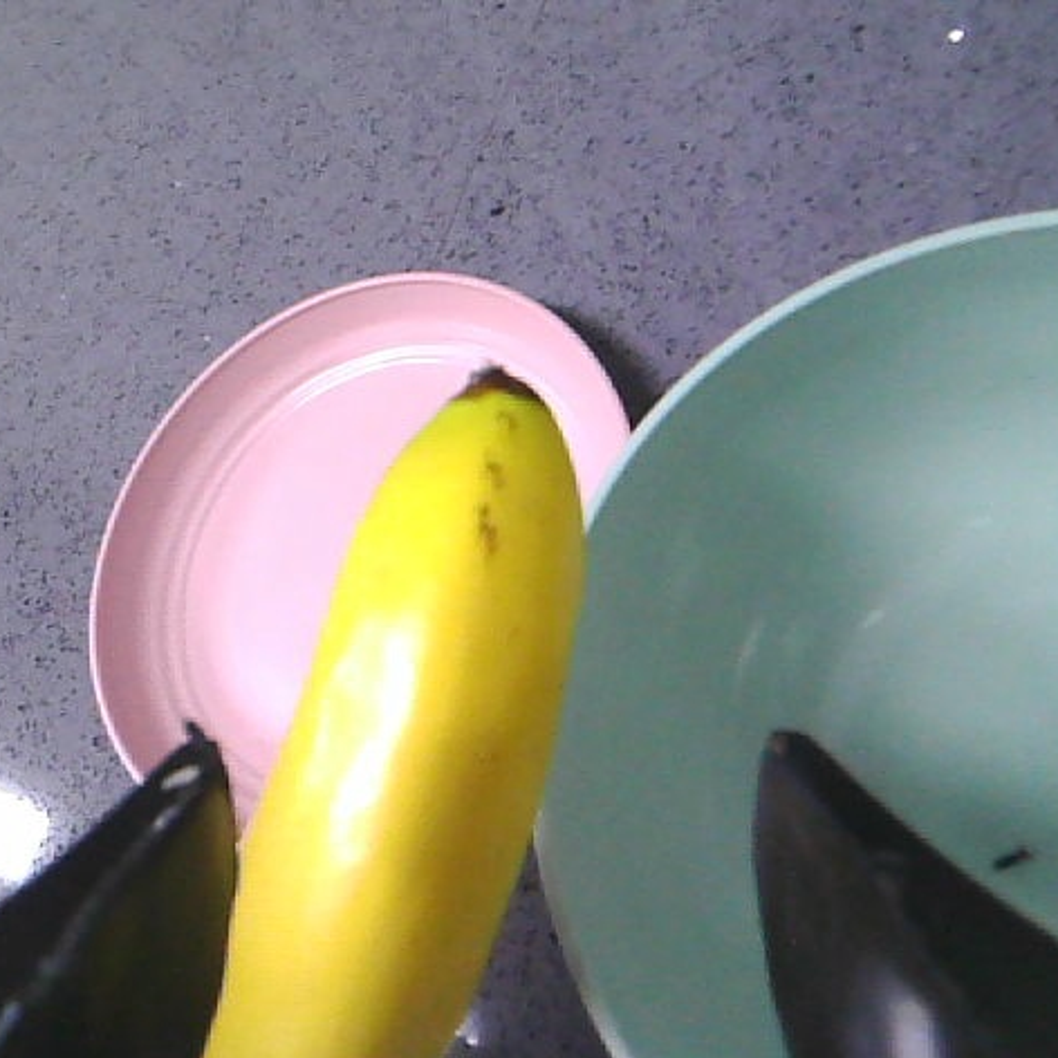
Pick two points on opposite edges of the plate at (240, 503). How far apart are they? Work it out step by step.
Physical size ≈ 19.4 cm
Edges: (101, 709), (539, 305)
Apparent size = √((539 - 101)² + (709 - 305)²) = 596 px
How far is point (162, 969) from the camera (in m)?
0.09
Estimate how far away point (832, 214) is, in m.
0.35
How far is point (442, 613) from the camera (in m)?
0.15
